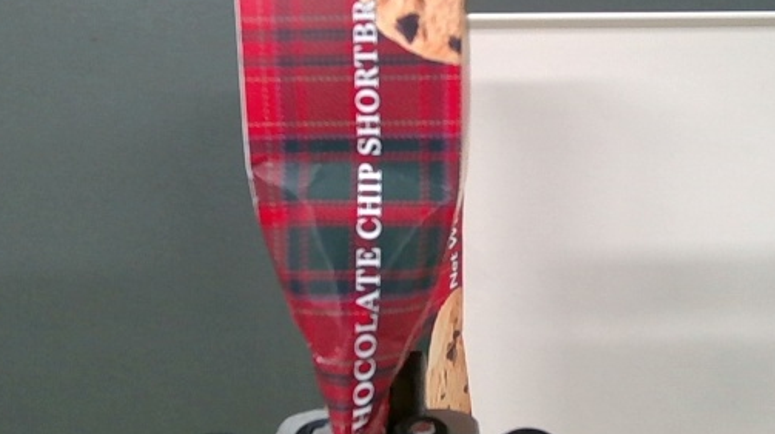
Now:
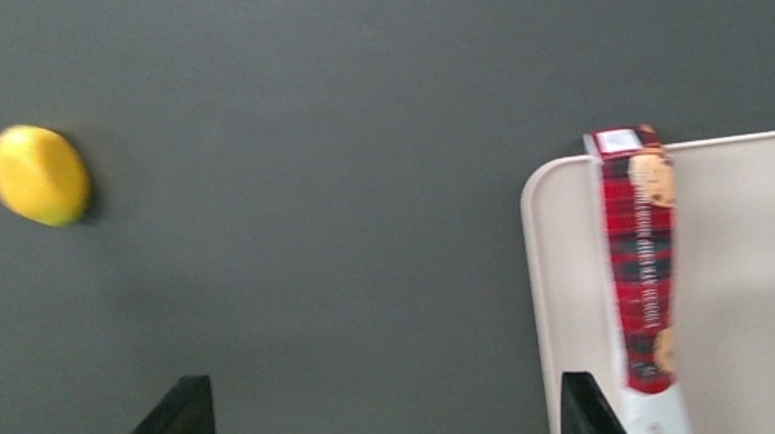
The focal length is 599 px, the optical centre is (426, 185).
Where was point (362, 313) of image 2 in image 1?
[103, 223]
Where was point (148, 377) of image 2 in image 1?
out of view
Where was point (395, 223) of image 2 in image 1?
[157, 97]
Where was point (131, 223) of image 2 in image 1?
out of view
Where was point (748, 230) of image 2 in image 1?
[611, 139]
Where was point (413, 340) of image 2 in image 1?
[174, 266]
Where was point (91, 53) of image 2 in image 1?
out of view
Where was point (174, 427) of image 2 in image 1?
on the gripper
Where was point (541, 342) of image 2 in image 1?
hidden
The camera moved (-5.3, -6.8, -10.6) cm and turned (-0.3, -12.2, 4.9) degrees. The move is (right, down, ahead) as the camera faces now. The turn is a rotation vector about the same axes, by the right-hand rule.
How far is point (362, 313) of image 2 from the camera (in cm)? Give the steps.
Match in image 1: (103, 223)
Lens distortion: small
With the camera's turn undone = (103, 223) rotated by (0.3, 12.2, -4.9) degrees = (256, 237)
Disparity in x = 256 − 362 = -106 px
Pixels from centre = 256 − 426 = -170 px
Depth = (focal length × move right − pixels from centre × move ahead) ÷ disparity = (599 × (-5.3) − (-170) × (-10.6)) ÷ (-106) = (-3174.7 − 1802) ÷ (-106) = -4976.7 ÷ (-106) = 46.9 cm
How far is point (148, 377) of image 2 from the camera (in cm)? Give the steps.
Match in image 1: out of view, so can't triangulate
Depth by eye ≈ 51.6 cm
